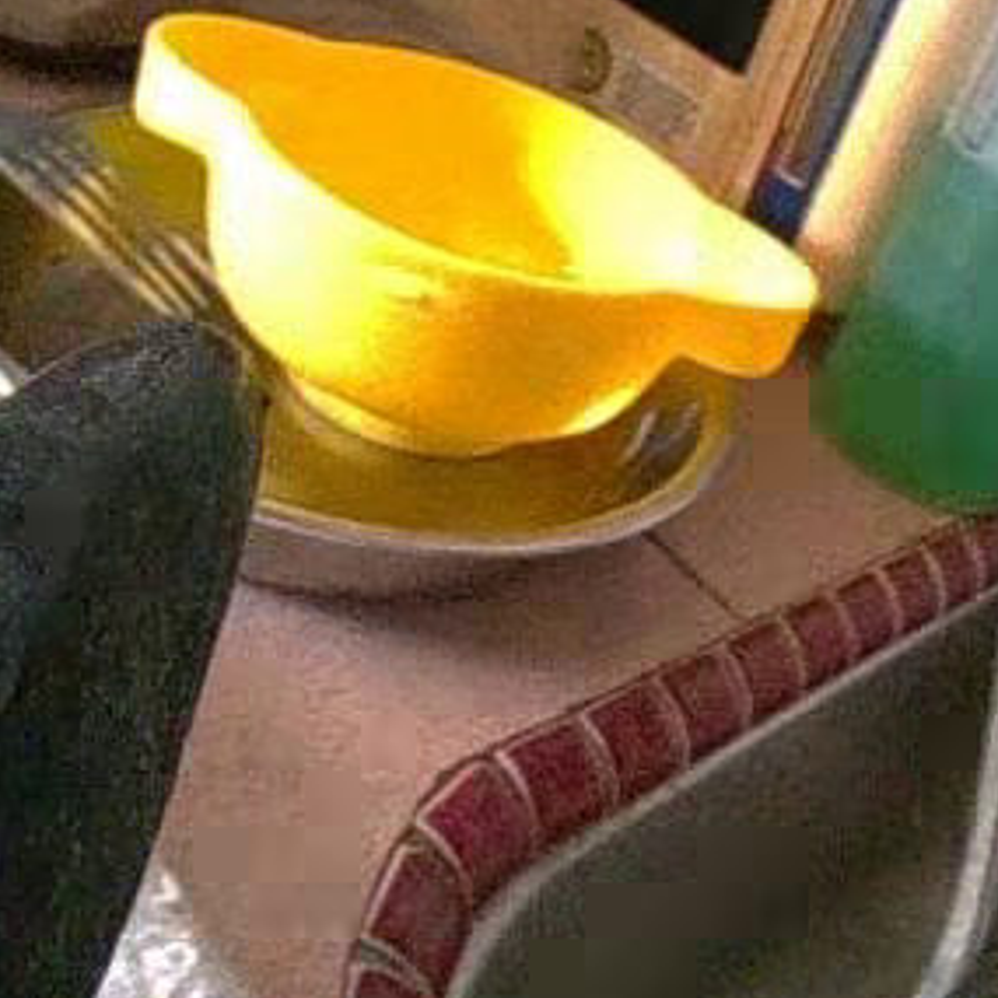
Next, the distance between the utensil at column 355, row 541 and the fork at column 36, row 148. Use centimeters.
11.8 cm.
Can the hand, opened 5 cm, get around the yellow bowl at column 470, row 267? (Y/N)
N.
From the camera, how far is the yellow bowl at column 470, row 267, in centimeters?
24.2 cm.
